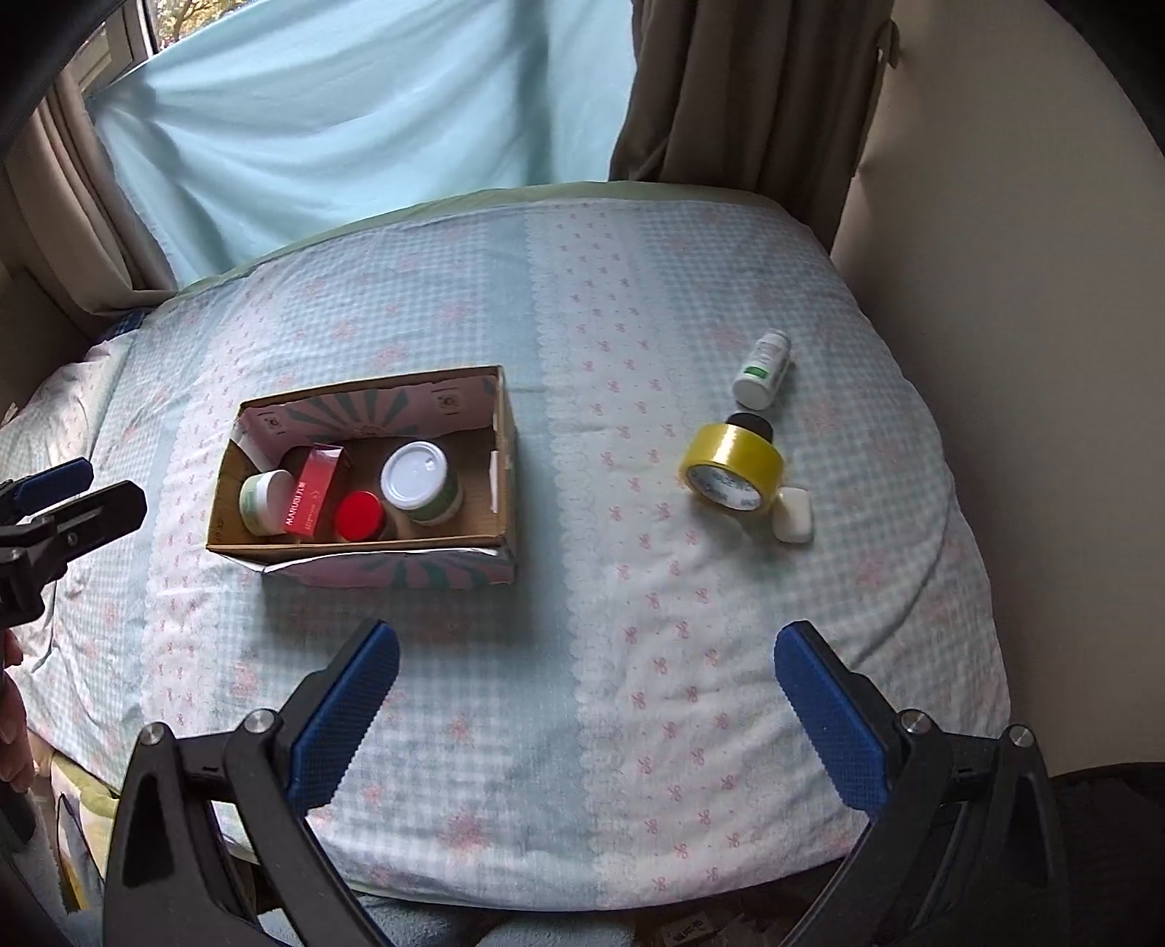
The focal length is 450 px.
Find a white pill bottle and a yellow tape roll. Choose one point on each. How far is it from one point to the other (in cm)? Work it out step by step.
White pill bottle: at (754, 386), depth ≈ 45.9 cm
Yellow tape roll: at (734, 468), depth ≈ 36.8 cm
Gap across the image ≈ 11.5 cm
Depth gap = 45.9 - 36.8 = 9.1 cm
Straight-line distance = sqrt(gap across the image^2 + depth gap^2) = sqrt(11.5^2 + 9.1^2) = 14.7 cm
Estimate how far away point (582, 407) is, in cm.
49.2
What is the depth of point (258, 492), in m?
0.378
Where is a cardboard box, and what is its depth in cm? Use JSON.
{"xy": [459, 409], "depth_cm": 44.0}
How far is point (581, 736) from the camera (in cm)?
35.4
